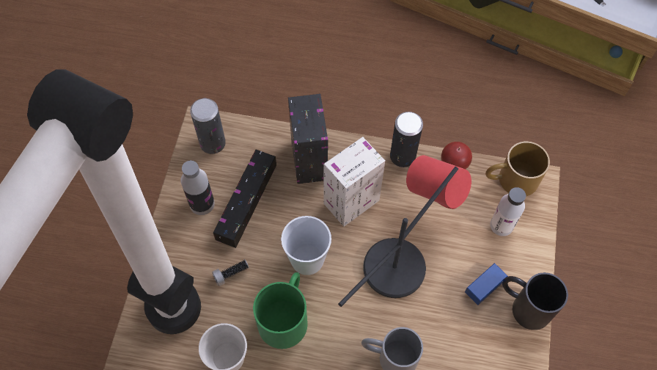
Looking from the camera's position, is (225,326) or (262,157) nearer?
(225,326)

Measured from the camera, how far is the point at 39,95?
0.812m

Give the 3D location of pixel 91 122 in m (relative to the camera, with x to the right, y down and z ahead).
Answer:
(-0.248, -0.066, 0.798)

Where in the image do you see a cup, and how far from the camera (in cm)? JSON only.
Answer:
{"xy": [223, 347], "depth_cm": 137.3}

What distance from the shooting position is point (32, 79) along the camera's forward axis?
7.908ft

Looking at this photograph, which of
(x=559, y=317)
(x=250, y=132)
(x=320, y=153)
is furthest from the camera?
(x=559, y=317)

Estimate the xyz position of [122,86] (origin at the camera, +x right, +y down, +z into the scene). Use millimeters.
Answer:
(-648, -308, 2399)

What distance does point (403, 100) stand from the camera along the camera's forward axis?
2.381 m

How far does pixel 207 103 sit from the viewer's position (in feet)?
4.768

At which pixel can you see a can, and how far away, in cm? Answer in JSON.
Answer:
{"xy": [405, 139], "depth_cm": 144.0}

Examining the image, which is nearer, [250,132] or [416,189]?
[416,189]

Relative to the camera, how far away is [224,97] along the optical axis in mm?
2383

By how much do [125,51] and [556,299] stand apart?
1653 mm

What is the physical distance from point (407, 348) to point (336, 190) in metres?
0.312

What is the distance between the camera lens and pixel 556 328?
205.5 centimetres

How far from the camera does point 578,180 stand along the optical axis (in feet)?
7.403

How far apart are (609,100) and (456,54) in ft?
1.634

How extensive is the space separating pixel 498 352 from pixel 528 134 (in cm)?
109.7

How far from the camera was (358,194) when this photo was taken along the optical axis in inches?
55.17

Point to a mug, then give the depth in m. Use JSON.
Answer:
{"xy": [397, 349], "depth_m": 1.373}
